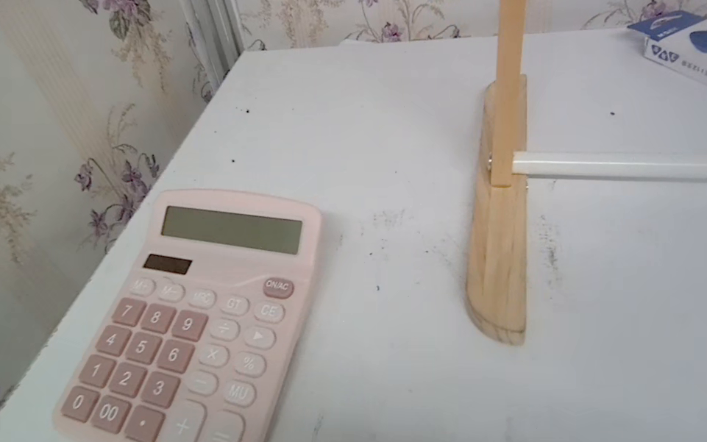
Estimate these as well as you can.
the spot at pixel (x=226, y=48) distance from lens (millimeters) ... 550
the spot at pixel (x=700, y=254) z distance from camera (millimeters) ... 280
measured distance the spot at pixel (x=226, y=48) to the calculator at pixel (x=200, y=339) (millimeters) ... 383
depth to the calculator at pixel (x=200, y=339) (millimeters) ... 262
the spot at pixel (x=538, y=226) range from camera (millimeters) ... 309
depth at the spot at pixel (x=666, y=160) (millimeters) ... 326
nearer item, the spot at pixel (x=238, y=357) vs the spot at pixel (x=207, y=69) ... spot at pixel (x=238, y=357)
distance camera to the spot at pixel (x=39, y=189) (millimeters) ... 355
